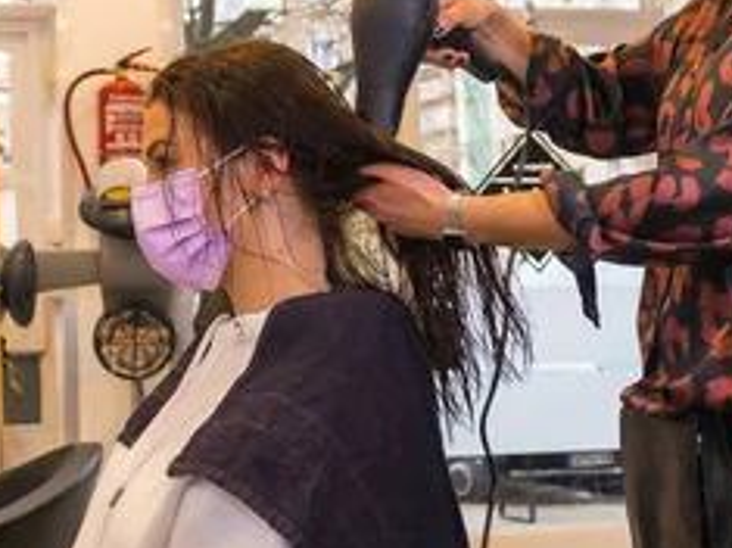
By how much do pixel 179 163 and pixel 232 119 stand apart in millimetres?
86

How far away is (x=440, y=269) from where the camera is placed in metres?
1.39

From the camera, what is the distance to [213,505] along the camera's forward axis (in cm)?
113

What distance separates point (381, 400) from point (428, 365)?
110mm

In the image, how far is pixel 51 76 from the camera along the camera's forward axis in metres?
3.84

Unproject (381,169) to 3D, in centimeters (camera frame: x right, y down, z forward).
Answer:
(1, -11, 132)

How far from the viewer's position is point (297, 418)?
1.16 metres

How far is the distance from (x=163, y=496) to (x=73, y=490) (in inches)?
42.8

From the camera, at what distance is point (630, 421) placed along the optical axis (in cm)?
132

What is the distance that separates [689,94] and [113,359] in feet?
7.54

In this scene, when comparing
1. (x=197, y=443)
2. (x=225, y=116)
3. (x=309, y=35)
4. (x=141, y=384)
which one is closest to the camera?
(x=197, y=443)

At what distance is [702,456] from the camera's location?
1.18 m

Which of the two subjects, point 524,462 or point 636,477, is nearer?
point 636,477

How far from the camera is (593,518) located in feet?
14.0

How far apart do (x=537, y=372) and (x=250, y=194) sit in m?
3.12

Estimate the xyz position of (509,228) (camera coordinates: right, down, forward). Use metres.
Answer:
(0.14, -0.04, 1.22)

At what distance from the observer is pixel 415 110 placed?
4329 mm

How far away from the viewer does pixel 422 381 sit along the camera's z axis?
127cm

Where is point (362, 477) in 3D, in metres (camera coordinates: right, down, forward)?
(-0.01, 0.19, 1.16)

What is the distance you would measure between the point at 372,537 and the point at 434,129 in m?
3.33

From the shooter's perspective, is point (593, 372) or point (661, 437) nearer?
point (661, 437)

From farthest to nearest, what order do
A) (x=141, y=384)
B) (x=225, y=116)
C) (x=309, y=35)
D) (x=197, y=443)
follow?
(x=309, y=35)
(x=141, y=384)
(x=225, y=116)
(x=197, y=443)
